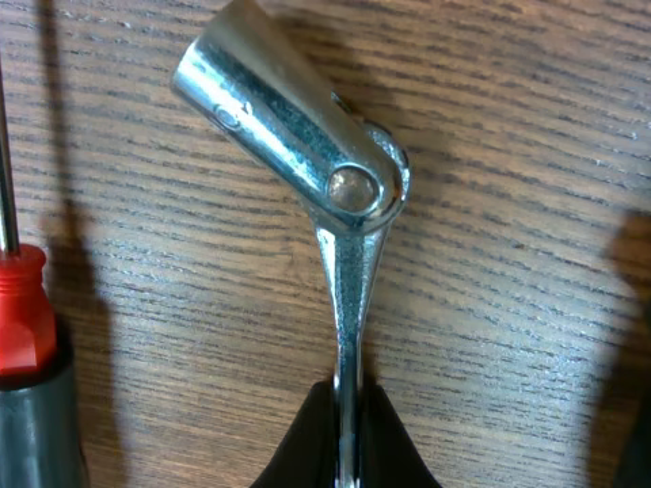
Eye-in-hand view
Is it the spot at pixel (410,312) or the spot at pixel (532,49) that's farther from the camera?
When the spot at pixel (410,312) and the spot at pixel (532,49) are compared by camera distance, the farther is the spot at pixel (410,312).
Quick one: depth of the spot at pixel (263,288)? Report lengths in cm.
Seen from the camera, the spot at pixel (263,288) lies at a depth of 8.8 centimetres.
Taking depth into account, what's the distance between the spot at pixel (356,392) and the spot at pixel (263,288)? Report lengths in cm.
The spot at pixel (356,392) and the spot at pixel (263,288) are 2.7 centimetres apart.
